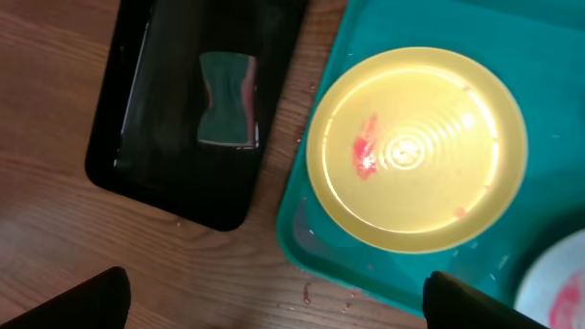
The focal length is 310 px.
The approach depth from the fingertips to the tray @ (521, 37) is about 23.4 cm.
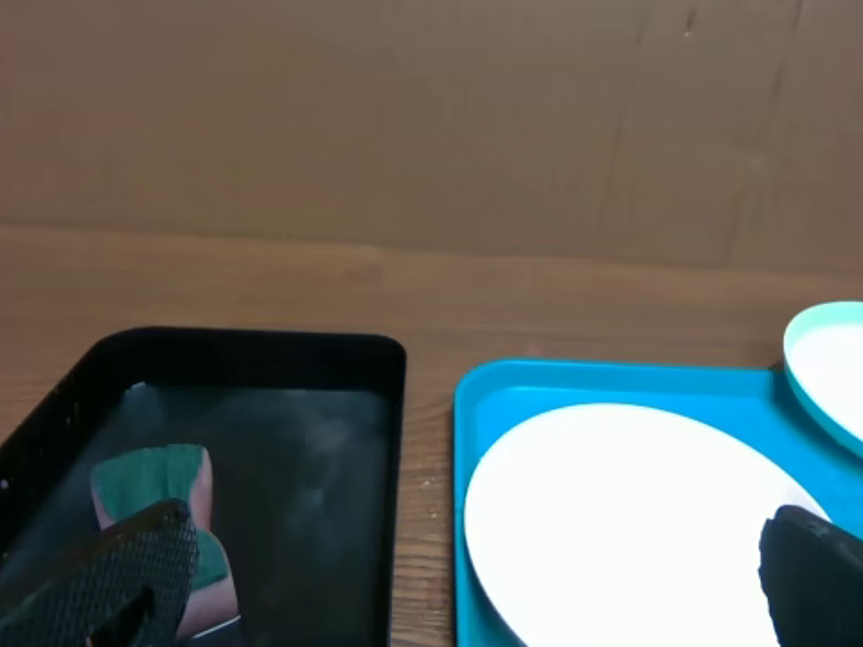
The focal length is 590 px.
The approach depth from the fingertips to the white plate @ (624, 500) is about 17.4 cm.
